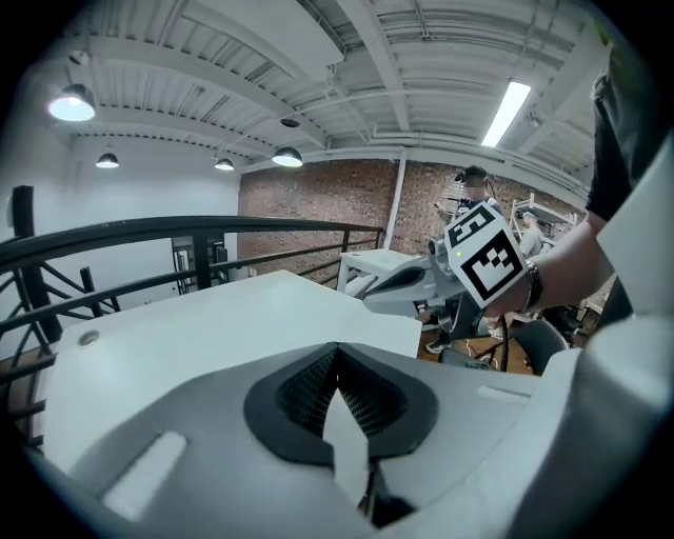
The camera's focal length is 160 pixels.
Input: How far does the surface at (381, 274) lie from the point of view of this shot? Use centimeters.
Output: About 103.6 cm
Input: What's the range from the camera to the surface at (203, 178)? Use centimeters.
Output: About 362.0 cm
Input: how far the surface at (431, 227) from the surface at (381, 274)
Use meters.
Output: About 2.267 m
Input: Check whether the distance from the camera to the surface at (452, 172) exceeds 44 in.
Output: Yes
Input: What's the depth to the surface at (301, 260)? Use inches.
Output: About 160.5 in
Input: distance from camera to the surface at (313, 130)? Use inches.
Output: About 107.7 in
